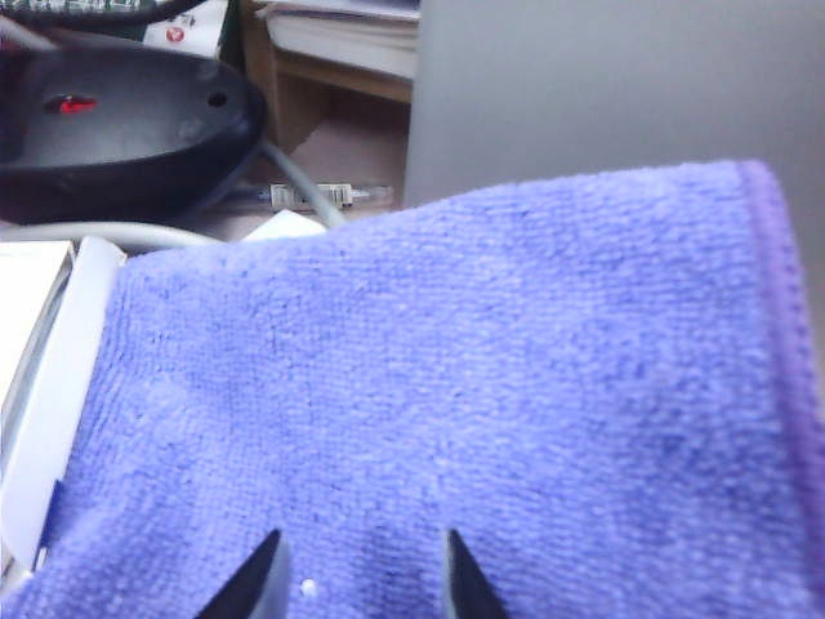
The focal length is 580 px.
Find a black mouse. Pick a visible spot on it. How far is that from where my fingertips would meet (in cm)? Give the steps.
Where the fingertips would meet: pixel (365, 536), depth ≈ 9.6 cm
Black mouse: pixel (133, 134), depth ≈ 18.3 cm
Forward = object depth − fingertip depth = 18.3 − 9.6 = 8.7 cm
Right of the fingertips ≈ -8.0 cm
Down from the fingertips ≈ -9.1 cm
Straight-line distance = √(forward² + right² + down²) = √(8.7² + (-8.0)² + (-9.1)²) = 14.9 cm
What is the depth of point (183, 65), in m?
0.20
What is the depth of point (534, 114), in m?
0.15
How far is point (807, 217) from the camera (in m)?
0.15
